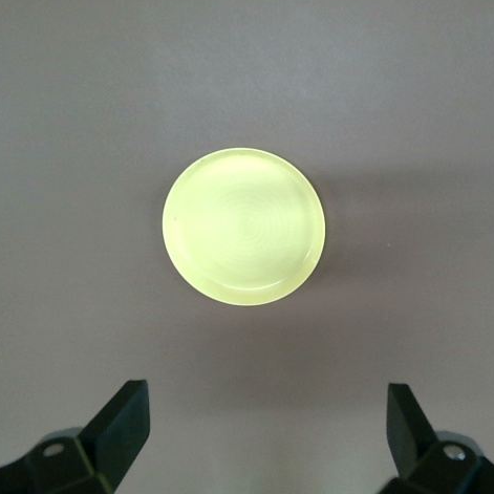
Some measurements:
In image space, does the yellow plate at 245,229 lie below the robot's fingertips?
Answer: No
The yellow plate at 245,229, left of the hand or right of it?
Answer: Left
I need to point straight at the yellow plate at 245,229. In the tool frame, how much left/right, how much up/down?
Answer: Left 4.8 centimetres, then up 4.0 centimetres
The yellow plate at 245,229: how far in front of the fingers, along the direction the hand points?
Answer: 31.9 centimetres
